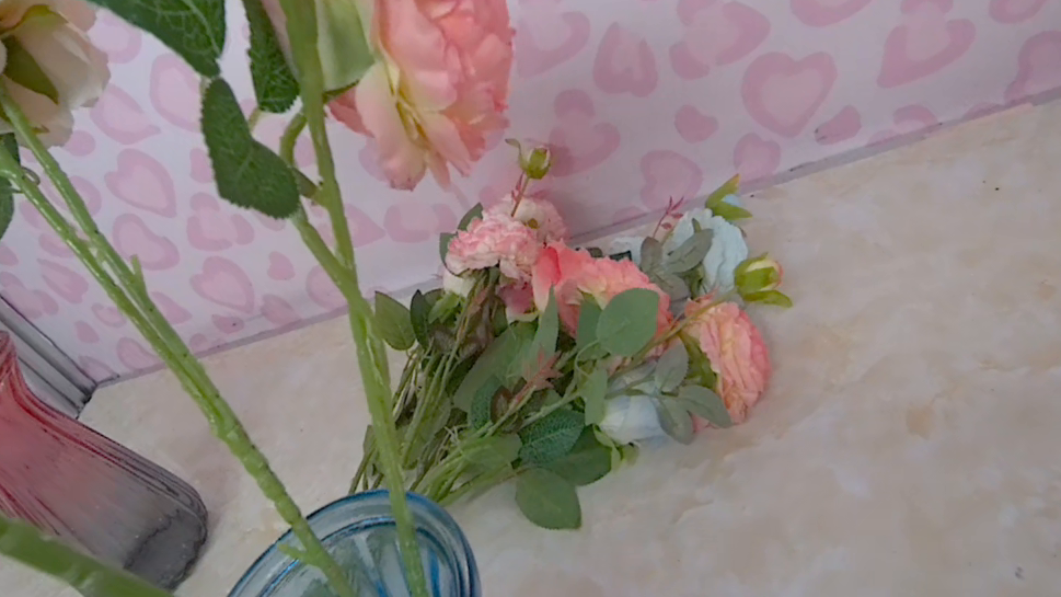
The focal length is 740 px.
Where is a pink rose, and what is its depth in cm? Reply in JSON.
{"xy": [728, 339], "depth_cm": 44.0}
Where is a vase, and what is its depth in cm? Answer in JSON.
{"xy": [56, 475], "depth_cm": 52.7}
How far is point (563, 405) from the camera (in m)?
0.480
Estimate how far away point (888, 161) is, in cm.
57.3
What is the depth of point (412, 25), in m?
0.151
